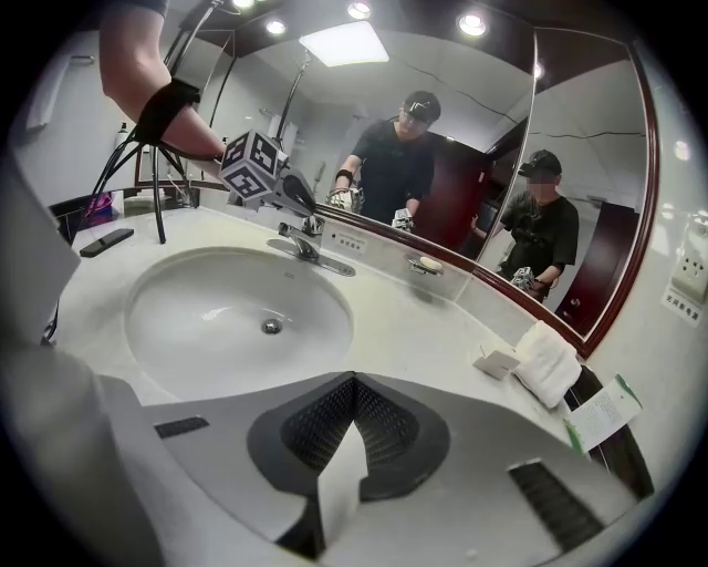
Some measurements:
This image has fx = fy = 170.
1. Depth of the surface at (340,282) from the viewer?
~0.370 meters
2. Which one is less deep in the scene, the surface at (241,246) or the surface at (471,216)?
the surface at (241,246)
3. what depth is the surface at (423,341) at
~0.271 meters
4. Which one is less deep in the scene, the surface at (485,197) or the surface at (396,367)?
the surface at (396,367)
